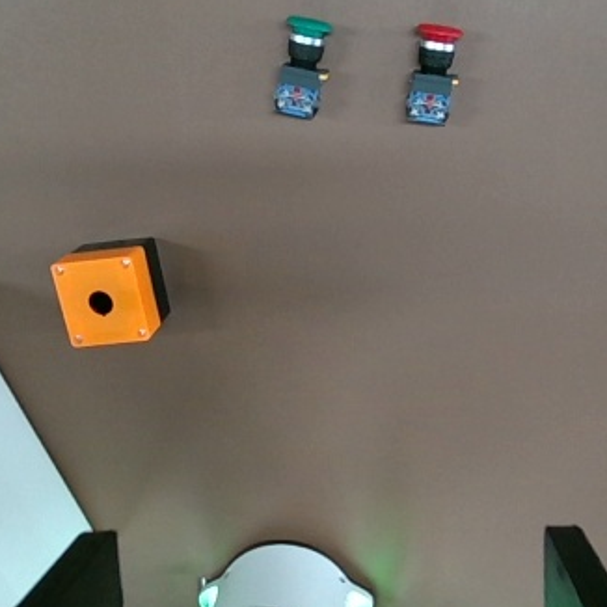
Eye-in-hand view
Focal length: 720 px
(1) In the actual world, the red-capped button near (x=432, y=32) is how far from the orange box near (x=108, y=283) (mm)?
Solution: about 344 mm
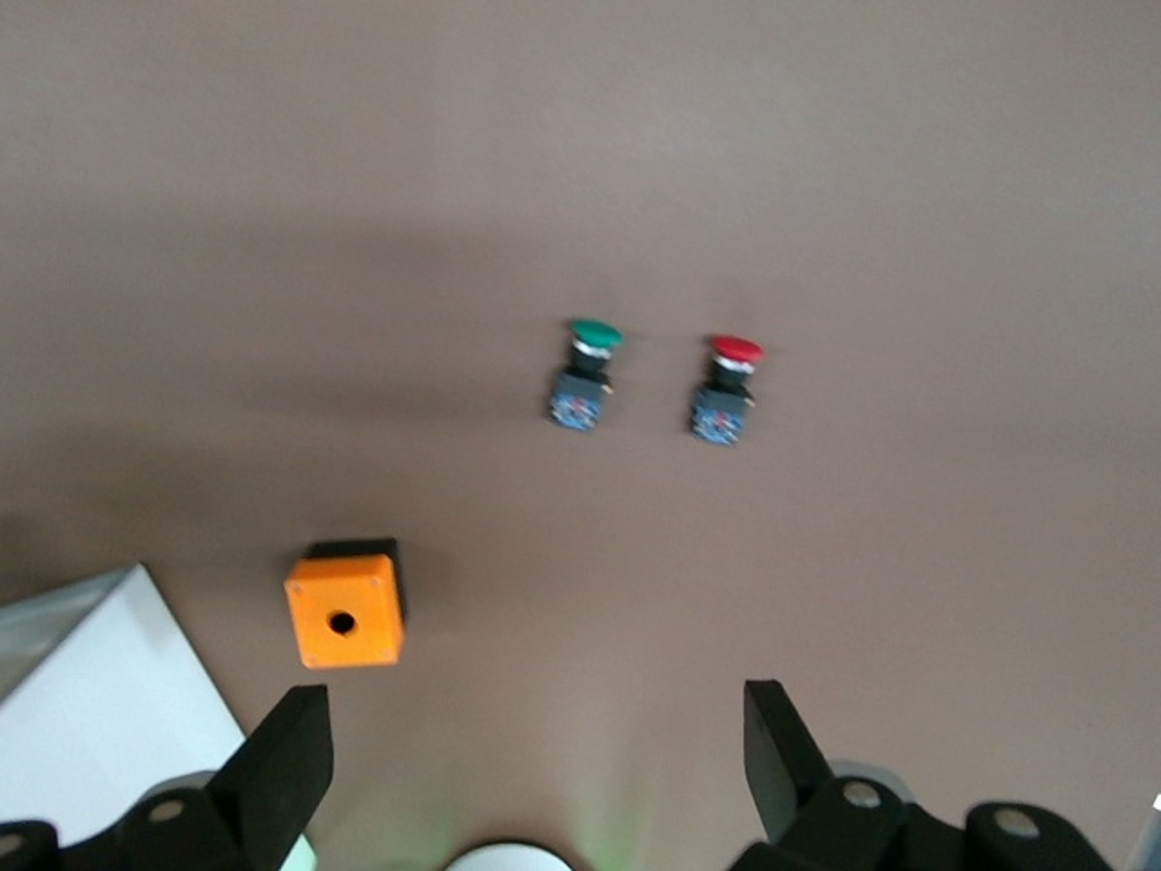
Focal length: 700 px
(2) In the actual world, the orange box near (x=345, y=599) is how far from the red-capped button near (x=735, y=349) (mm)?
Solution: about 350 mm
